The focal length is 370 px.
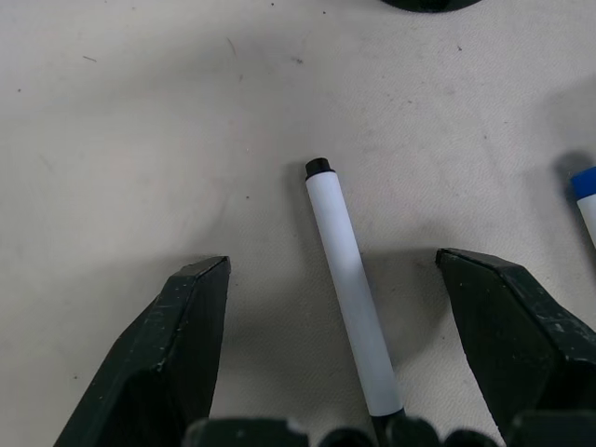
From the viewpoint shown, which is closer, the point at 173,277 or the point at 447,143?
the point at 173,277

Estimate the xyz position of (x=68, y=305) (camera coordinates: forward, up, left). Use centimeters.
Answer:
(10.3, -2.3, 6.5)

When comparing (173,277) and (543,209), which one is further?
(543,209)

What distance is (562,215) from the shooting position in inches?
4.28

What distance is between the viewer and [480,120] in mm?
114

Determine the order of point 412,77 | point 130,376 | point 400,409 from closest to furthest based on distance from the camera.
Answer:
point 130,376 → point 400,409 → point 412,77

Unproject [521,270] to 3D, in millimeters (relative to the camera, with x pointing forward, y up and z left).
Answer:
(74, -9, -45)

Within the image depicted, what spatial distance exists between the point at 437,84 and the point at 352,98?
2.8cm

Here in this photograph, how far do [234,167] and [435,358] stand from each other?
7.9cm

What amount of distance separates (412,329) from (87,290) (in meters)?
0.092

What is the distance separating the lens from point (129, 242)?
106mm

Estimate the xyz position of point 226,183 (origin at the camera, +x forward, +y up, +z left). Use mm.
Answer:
(109, 12, 21)

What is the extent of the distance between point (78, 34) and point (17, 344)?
0.319 feet

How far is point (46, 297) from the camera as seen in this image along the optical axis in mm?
103

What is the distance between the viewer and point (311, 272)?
0.340ft

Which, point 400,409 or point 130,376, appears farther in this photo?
point 400,409

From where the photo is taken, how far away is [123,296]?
10.3cm

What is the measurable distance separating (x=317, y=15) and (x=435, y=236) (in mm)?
80

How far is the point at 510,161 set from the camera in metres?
0.112

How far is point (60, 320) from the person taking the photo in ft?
0.335

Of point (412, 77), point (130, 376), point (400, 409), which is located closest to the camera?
point (130, 376)

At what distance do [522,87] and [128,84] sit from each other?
12.5cm

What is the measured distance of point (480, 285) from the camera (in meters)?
0.080
